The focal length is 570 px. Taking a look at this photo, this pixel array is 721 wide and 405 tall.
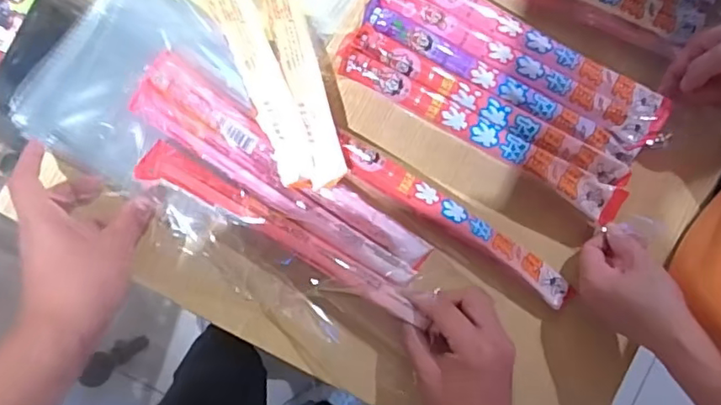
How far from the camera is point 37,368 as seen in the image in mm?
363

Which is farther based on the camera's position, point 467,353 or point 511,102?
point 511,102

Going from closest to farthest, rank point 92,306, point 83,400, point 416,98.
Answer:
point 92,306, point 416,98, point 83,400

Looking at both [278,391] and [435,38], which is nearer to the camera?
[435,38]

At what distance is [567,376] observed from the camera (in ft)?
1.72

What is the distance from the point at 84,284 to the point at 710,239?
49.8 cm

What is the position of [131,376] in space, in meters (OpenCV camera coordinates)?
(-0.473, 0.361, 1.246)

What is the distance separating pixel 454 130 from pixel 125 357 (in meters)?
0.97

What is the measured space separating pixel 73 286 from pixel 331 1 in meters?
0.31

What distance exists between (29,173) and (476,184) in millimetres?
362

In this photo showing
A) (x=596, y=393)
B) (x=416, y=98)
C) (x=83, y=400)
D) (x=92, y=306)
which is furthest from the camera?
(x=83, y=400)

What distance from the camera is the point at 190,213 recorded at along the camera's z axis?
49.7 centimetres

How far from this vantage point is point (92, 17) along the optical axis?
1.613 feet

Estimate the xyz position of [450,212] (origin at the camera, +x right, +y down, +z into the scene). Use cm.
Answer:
(8.0, 0.8, 49.5)

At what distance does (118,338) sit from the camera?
4.035ft

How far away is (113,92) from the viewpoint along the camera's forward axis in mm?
502

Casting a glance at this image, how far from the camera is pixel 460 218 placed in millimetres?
495

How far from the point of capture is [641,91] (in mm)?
491

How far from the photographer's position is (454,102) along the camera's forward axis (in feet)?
1.55

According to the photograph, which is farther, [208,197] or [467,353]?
[208,197]

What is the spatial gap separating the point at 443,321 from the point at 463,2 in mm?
268

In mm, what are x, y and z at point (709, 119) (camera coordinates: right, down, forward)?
(334, -79, 516)

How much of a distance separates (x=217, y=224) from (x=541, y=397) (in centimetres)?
33.4
